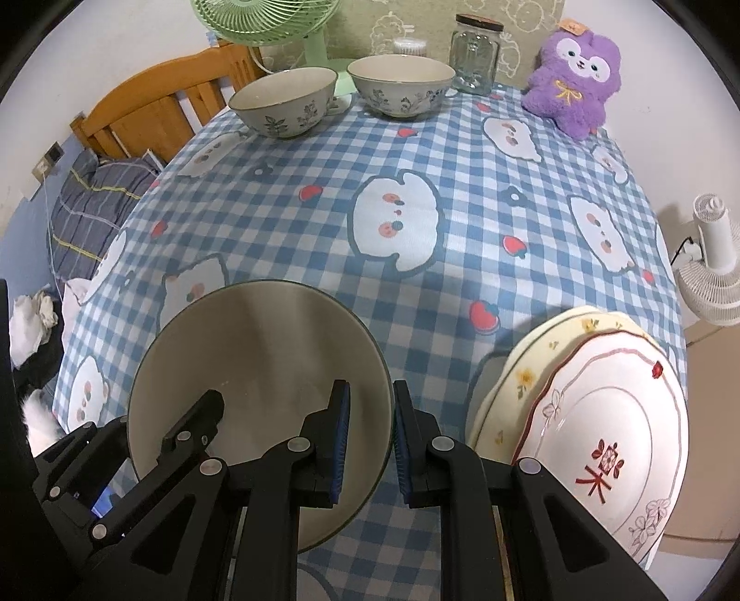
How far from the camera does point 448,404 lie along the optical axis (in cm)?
17.0

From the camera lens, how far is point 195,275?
0.216 m

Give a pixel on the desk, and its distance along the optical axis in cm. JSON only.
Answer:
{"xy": [462, 153], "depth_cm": 25.8}

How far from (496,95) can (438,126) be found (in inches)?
7.62

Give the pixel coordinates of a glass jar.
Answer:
[476, 56]

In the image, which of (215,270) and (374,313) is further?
(215,270)

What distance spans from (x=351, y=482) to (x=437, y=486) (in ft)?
0.199

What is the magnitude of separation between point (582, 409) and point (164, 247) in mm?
380

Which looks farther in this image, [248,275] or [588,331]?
[248,275]

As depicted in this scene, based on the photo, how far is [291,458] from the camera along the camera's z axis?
0.070 m

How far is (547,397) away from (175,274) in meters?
0.297

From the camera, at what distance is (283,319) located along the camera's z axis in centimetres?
14.4

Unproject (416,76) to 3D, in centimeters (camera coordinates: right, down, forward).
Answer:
(6.3, -31.2, 26.5)

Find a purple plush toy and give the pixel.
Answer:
(573, 79)

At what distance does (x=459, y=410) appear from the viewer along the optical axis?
0.168m

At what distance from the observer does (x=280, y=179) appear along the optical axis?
252 millimetres

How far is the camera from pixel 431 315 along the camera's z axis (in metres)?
0.192

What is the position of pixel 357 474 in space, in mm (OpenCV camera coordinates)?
(-4, 70, 113)

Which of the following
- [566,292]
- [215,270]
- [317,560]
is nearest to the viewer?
[317,560]

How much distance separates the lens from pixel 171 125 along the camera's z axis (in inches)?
21.11
